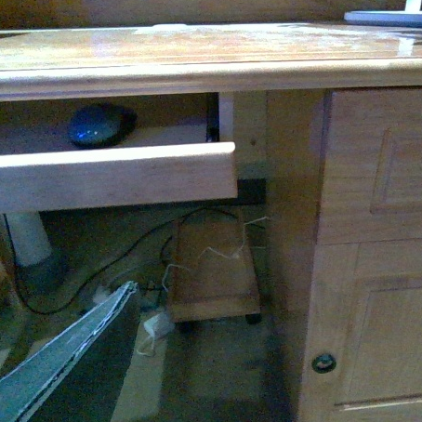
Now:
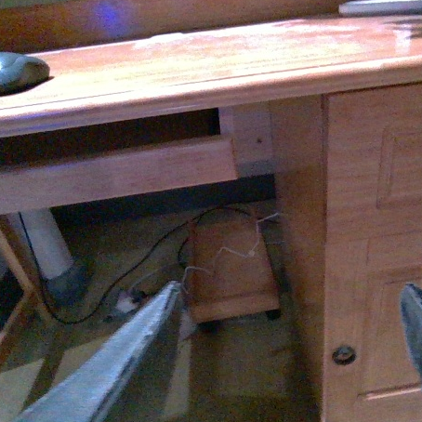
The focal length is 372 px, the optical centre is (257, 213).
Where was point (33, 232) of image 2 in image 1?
[12, 216]
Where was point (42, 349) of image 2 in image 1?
[10, 338]
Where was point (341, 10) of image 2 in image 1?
[346, 17]
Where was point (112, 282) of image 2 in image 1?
[90, 274]
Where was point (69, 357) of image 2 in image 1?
[34, 349]
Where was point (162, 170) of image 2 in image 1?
moved
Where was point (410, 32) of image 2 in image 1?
[415, 40]
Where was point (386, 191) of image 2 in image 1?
[381, 196]
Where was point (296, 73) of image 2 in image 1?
[301, 64]
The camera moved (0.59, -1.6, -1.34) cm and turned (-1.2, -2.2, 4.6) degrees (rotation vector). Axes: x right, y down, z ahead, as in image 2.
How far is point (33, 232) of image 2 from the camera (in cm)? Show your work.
Same point in image 1: (12, 216)
Lens distortion: small
With the camera's turn undone = (12, 216) rotated by (1.2, 2.2, -4.6) degrees = (33, 227)
Shift in y = 227 − 232 = -5 px, too small to triangulate
Depth by eye ≈ 106.7 cm
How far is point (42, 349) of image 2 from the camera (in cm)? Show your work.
Same point in image 1: (10, 338)
Lens distortion: small
With the camera's turn undone = (10, 338) rotated by (1.2, 2.2, -4.6) degrees = (42, 345)
Shift in y = 345 − 349 = -4 px, too small to triangulate
Depth by eye ≈ 103.1 cm
